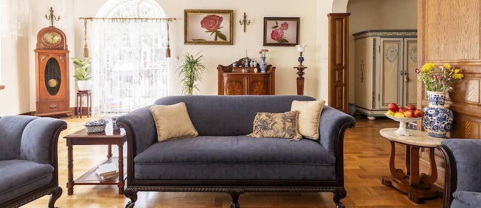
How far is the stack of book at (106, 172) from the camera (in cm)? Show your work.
Opposite edges: (95, 173), (118, 168)
Real size ≈ 20.2 cm
Apparent size = √((118 − 95)² + (173 − 168)²) = 24 px
Focal length ≈ 350 px
Distance = focal length × real size ÷ apparent size = 350 × 20.2 ÷ 24 = 294.6 cm
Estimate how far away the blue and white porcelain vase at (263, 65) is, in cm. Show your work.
Opposite edges: (262, 56), (263, 72)
Real size ≈ 32.7 cm
Apparent size = √((263 − 262)² + (72 − 56)²) = 16 px
Distance = focal length × real size ÷ apparent size = 350 × 32.7 ÷ 16 = 715.3 cm
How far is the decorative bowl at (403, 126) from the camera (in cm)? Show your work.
Opposite edges: (384, 114), (421, 118)
Real size ≈ 30.5 cm
Apparent size = √((421 − 384)² + (118 − 114)²) = 37 px
Distance = focal length × real size ÷ apparent size = 350 × 30.5 ÷ 37 = 288.5 cm
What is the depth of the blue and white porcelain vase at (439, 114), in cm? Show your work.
Opposite edges: (437, 91), (438, 138)
Real size ≈ 36.9 cm
Apparent size = √((438 − 437)² + (138 − 91)²) = 47 px
Distance = focal length × real size ÷ apparent size = 350 × 36.9 ÷ 47 = 274.8 cm
